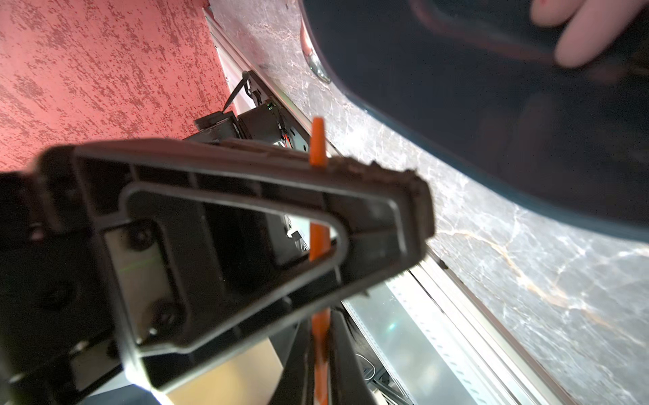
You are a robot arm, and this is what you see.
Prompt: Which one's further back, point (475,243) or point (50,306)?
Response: point (475,243)

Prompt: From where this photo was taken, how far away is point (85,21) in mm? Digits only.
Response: 401

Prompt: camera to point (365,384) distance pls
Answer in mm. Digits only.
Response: 62

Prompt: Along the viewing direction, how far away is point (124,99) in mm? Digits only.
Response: 516

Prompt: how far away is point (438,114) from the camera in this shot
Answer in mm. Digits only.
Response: 100

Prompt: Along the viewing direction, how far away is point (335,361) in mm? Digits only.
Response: 70

